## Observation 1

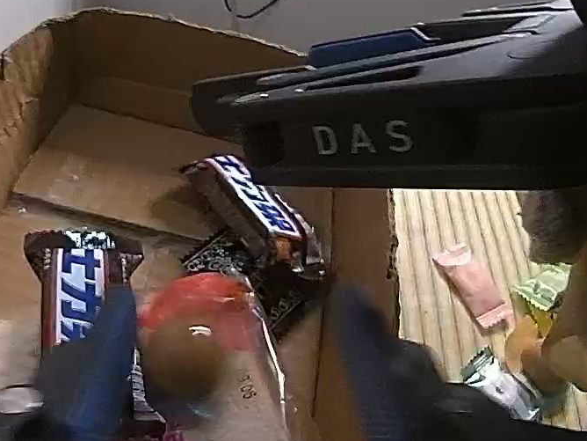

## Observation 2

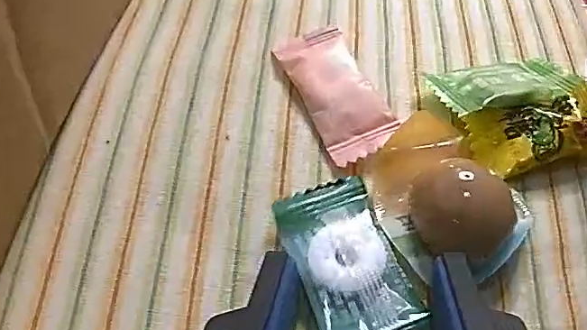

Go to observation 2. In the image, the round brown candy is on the right.
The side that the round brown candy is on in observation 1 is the left.
